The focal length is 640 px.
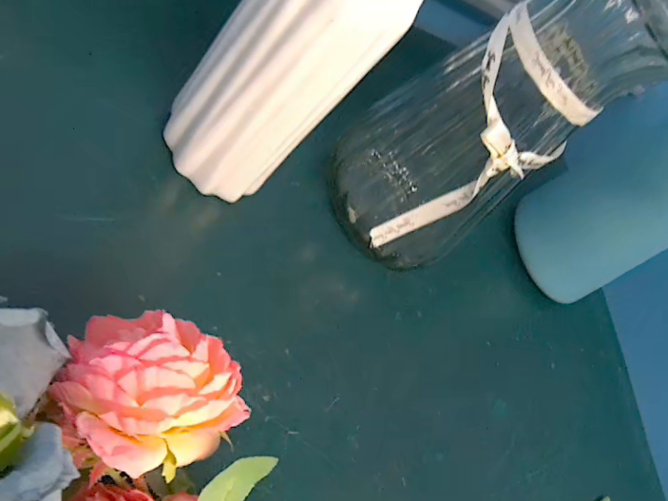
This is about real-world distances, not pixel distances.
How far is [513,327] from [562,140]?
0.185 m

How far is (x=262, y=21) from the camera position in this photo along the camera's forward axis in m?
0.302

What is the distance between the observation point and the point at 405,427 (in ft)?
1.278

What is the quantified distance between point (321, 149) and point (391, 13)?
0.170 m

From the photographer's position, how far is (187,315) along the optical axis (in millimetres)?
328

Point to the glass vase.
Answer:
(515, 119)

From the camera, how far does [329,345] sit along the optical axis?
37.8 cm

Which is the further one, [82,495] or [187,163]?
[187,163]

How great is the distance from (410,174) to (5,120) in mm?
204

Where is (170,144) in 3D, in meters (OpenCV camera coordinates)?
(-0.085, -0.047, 0.365)

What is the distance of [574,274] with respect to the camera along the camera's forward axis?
1.742 ft

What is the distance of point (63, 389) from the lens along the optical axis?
21.6 cm

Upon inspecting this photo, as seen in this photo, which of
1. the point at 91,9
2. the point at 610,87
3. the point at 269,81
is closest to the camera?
the point at 269,81

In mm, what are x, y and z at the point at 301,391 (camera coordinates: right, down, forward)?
(-18, 75, 351)

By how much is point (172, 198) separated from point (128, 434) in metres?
0.160

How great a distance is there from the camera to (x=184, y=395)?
0.721ft

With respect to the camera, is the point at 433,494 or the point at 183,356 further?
the point at 433,494

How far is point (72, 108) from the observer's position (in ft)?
1.114

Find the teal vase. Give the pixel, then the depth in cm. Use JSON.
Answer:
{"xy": [660, 190], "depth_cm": 47.5}
